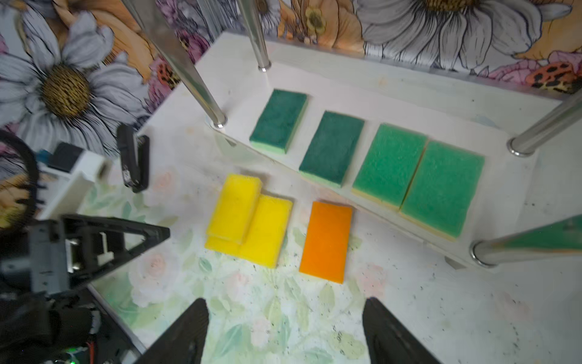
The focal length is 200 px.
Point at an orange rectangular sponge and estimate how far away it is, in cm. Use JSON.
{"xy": [330, 220], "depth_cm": 34.7}
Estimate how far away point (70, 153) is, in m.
0.229
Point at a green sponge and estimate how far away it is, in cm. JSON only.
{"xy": [441, 192], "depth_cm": 26.3}
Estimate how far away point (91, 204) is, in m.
0.490
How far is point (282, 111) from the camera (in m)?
0.367
